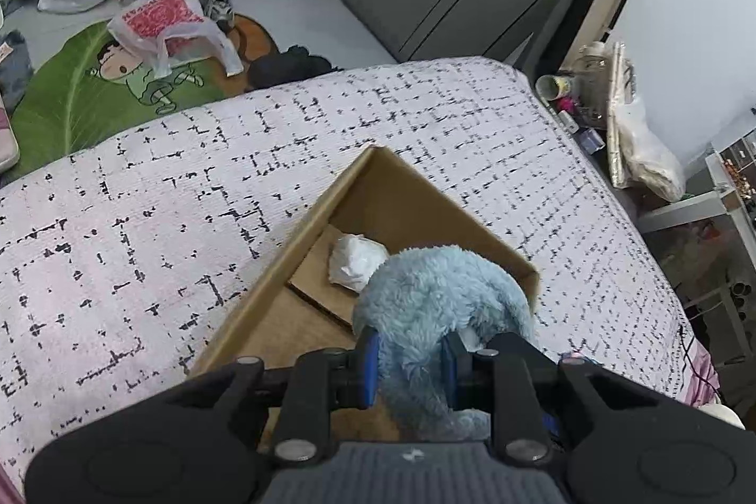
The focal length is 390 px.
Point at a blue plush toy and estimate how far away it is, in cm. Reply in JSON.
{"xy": [437, 307], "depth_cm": 14.3}
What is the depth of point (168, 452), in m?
0.051
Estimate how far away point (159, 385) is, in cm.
19.2
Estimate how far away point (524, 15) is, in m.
1.073
